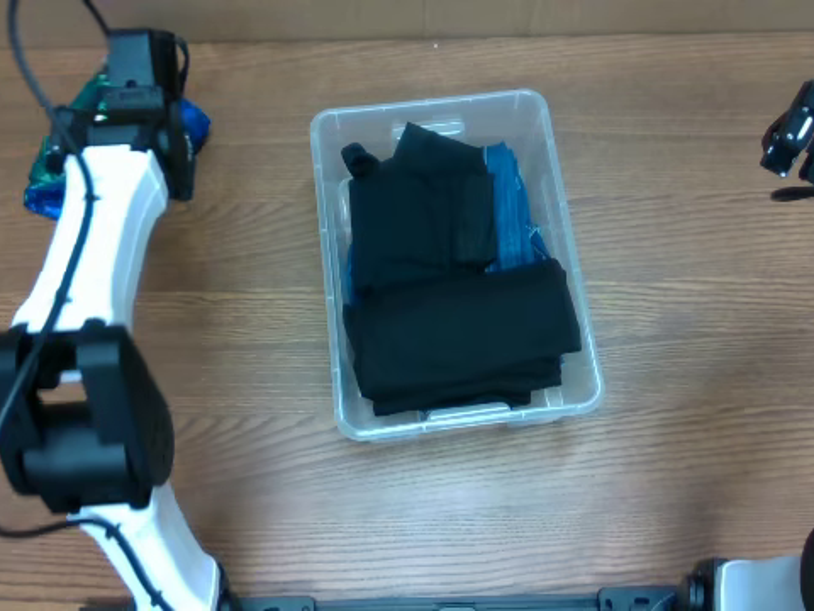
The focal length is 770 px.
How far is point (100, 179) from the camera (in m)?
0.559
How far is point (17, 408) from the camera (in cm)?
46.6
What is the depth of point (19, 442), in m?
0.476
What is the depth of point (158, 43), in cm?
66.5
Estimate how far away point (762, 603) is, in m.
0.600
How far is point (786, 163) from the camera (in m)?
0.560
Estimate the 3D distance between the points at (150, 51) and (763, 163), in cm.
49.4
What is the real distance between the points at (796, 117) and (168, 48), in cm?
50.9
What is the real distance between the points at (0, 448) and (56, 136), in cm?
37.8
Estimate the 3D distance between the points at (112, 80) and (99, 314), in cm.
26.3
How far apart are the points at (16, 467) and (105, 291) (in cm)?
12.3
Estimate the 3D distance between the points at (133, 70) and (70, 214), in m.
0.171
